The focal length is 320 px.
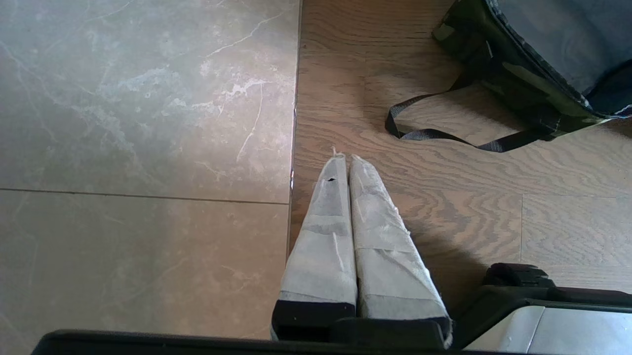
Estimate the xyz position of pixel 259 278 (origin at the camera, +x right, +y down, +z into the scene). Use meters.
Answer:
(-0.111, 0.179, 0.590)

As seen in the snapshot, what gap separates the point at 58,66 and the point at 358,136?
23.67 inches

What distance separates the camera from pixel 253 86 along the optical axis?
0.614 metres

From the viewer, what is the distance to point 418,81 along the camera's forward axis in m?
0.618

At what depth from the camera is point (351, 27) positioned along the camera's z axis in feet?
2.044

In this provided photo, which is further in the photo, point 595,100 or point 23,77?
point 23,77

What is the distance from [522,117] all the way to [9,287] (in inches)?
39.76

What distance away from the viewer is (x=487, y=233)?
1.992 feet

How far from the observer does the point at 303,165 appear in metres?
0.611

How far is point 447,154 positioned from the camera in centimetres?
61.3

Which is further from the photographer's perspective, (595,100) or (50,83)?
(50,83)

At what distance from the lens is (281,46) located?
2.034ft

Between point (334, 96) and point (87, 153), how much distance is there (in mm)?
488

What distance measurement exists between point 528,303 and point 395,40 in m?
0.500

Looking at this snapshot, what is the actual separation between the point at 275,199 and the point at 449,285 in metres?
0.367

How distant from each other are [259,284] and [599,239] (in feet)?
2.126

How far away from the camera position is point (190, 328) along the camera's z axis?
1.920 ft

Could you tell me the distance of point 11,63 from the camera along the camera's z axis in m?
0.614

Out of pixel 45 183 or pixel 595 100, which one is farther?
pixel 45 183

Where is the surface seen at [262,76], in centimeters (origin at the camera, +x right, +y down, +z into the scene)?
(-11.0, -20.6, 61.6)

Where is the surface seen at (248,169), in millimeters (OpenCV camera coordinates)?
(-135, -25, 604)
